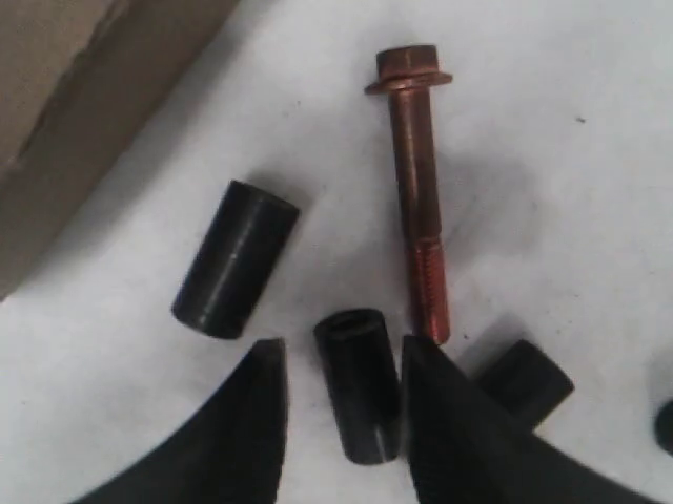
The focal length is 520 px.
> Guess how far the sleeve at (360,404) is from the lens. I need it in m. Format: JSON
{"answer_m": 0.114}
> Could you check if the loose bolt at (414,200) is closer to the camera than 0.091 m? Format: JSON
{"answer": false}
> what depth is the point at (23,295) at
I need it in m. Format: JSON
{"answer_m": 0.110}
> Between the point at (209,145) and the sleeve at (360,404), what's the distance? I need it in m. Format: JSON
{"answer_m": 0.065}
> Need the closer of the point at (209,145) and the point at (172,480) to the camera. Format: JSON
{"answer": "point at (172,480)"}
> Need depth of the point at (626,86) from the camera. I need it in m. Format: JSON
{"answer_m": 0.126}
